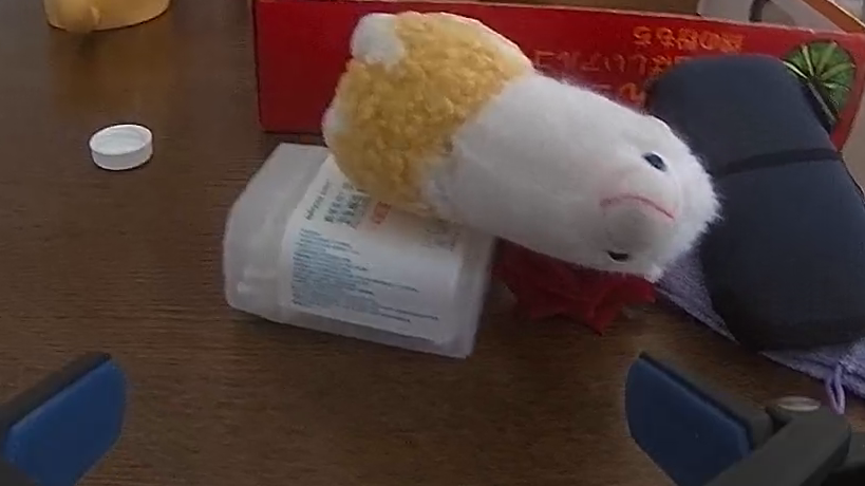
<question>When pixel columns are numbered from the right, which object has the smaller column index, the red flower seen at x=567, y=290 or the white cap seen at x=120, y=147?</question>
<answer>The red flower.</answer>
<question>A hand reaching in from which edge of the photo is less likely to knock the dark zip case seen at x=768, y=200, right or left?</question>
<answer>Left.</answer>
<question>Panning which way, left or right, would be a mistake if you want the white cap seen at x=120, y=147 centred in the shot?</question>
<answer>Right.</answer>
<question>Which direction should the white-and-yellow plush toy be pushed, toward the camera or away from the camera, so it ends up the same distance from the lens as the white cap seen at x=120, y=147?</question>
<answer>Away from the camera.</answer>
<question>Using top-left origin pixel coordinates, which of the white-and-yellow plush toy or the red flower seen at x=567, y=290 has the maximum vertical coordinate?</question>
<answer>The red flower.</answer>
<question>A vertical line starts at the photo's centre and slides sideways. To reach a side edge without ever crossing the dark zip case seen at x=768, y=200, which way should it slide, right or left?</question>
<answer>Left.</answer>
